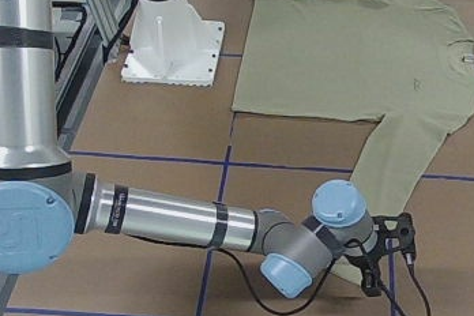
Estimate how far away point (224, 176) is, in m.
1.232
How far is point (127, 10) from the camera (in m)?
1.361
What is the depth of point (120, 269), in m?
1.089
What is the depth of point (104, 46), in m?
1.436
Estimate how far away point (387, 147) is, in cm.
128.3
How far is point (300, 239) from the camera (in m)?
0.767
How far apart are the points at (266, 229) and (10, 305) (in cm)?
59.4
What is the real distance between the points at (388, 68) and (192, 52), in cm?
56.9
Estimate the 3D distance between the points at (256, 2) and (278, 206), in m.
0.778
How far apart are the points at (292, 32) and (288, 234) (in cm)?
92.9
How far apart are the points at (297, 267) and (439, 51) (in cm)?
100.2
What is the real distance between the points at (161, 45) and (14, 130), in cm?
85.0
